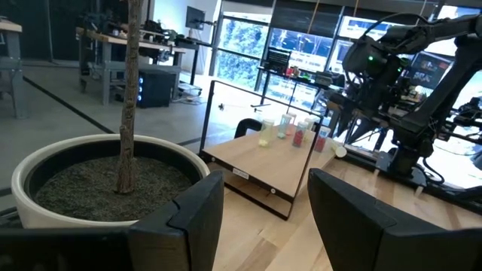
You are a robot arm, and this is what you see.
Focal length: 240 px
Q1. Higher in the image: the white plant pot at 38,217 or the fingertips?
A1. the fingertips

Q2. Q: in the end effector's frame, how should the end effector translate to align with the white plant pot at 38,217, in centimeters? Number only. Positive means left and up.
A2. 12.2, -3.1

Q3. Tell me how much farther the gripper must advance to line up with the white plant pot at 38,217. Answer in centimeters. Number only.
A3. 1.2

